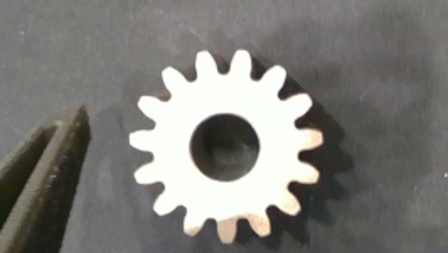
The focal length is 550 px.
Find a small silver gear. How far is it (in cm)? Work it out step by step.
Location: (224, 201)
Edge pixels: (135, 146), (315, 146)
Apparent span = 315 - 135 = 180 px
True span: about 3.9 cm
Depth = focal length * true span / apparent span = 550 * 3.9 / 180 = 11.9 cm
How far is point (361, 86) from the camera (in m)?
0.139
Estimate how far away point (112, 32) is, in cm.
14.0
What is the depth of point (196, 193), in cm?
12.0
